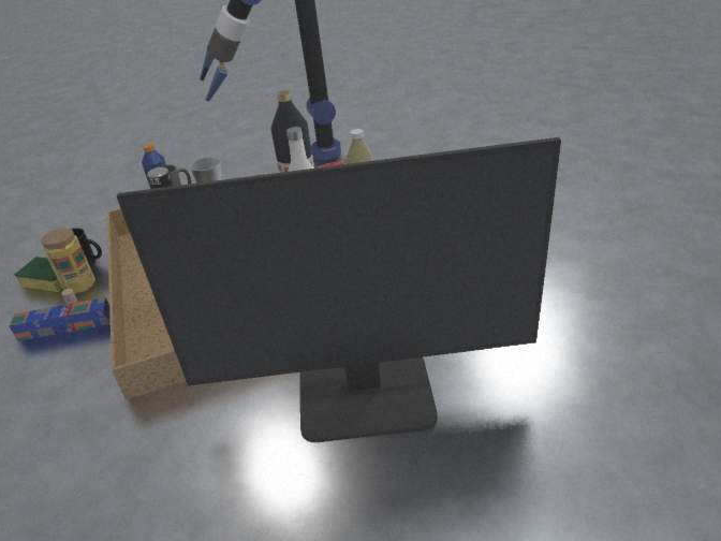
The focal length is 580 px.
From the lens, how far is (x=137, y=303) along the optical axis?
4.084 ft

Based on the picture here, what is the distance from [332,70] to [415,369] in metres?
1.751

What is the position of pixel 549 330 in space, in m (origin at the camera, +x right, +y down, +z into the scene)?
(0.344, 0.109, 1.076)

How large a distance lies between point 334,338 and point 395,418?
164mm

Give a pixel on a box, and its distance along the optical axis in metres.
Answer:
(60, 319), 1.168 metres

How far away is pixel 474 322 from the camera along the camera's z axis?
90.4 centimetres

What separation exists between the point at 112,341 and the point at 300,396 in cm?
36.2

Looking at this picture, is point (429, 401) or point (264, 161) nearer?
point (429, 401)

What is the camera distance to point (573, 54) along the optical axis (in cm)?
229.7

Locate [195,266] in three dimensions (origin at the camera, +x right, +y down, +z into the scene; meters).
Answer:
(-0.227, -0.005, 0.797)

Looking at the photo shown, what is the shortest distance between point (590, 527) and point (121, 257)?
1142mm

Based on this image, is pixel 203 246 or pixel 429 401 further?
pixel 429 401

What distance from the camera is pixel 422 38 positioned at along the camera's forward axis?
2682 mm

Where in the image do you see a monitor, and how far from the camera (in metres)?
[351, 275], 0.830 metres

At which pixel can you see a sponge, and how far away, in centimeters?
(39,275), 130.5 centimeters

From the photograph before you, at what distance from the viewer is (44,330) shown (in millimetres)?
1176

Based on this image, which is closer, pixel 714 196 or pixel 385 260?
pixel 385 260

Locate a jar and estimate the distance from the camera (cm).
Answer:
(68, 260), 124.3 cm

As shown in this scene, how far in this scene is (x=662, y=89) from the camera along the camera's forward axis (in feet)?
6.329

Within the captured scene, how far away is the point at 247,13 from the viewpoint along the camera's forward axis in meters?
1.391

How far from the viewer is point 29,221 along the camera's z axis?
5.243 ft
